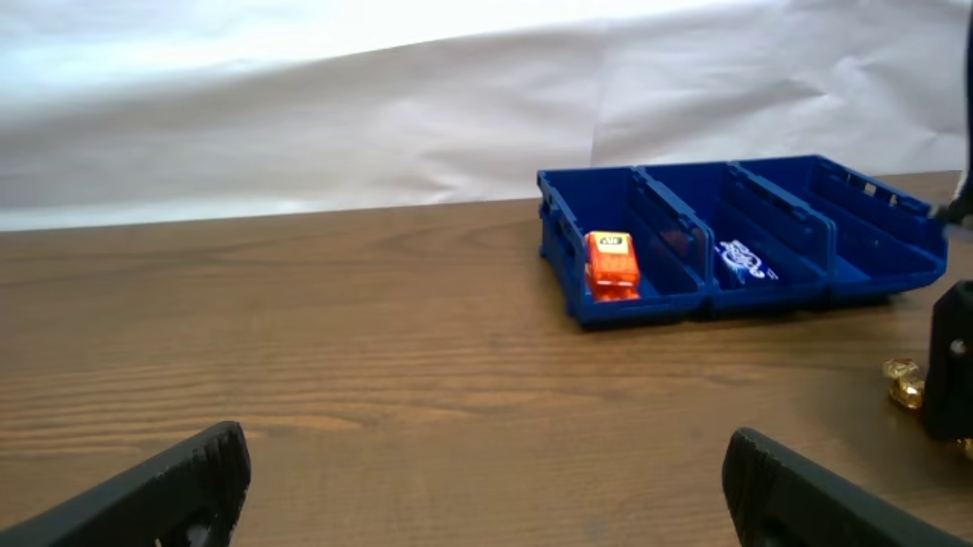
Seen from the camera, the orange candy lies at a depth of 40.1 cm.
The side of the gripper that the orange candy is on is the right.
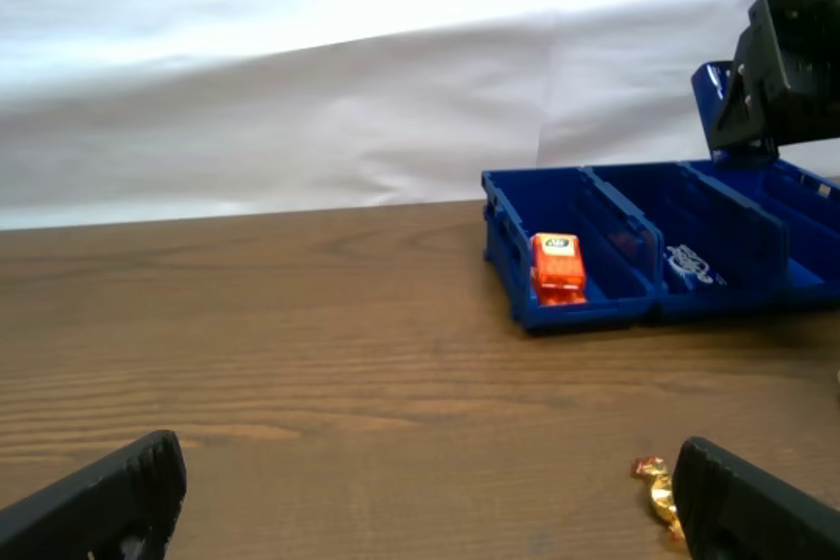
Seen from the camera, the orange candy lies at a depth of 40.4 cm.
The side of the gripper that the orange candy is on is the right.
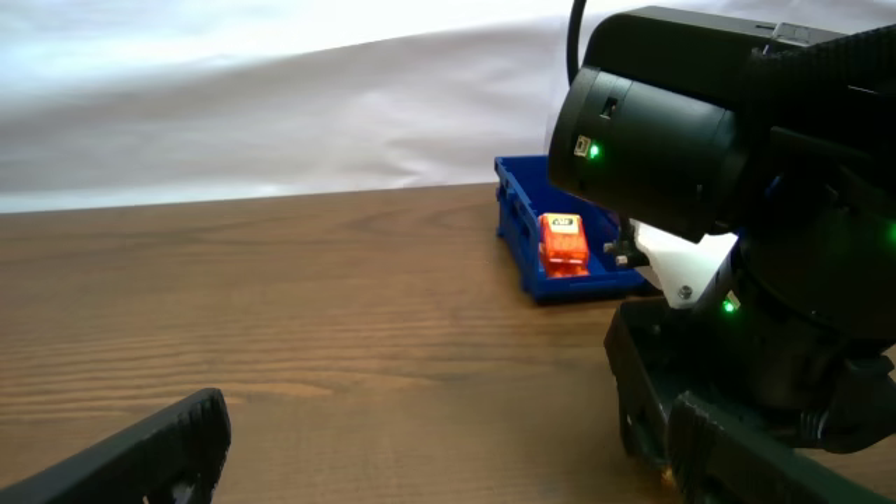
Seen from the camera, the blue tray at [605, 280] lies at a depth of 38.2 cm.
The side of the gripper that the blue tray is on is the right.
